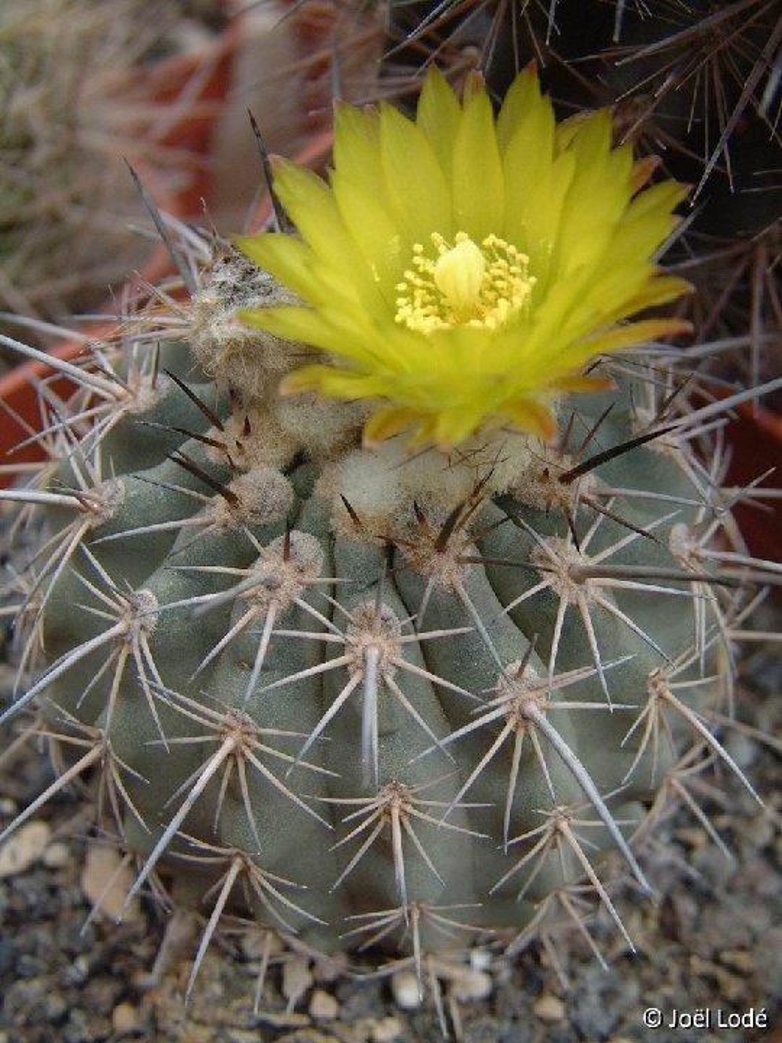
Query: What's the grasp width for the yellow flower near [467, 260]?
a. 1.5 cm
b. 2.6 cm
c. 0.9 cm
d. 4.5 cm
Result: d
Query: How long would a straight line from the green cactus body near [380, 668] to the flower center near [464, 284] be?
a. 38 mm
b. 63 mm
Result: a
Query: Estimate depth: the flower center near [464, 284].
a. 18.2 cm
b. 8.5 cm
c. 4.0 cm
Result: a
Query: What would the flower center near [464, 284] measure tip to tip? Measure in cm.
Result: 1.4 cm
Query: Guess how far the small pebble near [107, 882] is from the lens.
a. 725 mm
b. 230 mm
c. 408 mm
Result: b
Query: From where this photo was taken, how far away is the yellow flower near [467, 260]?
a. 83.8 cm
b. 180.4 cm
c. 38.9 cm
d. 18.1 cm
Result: d
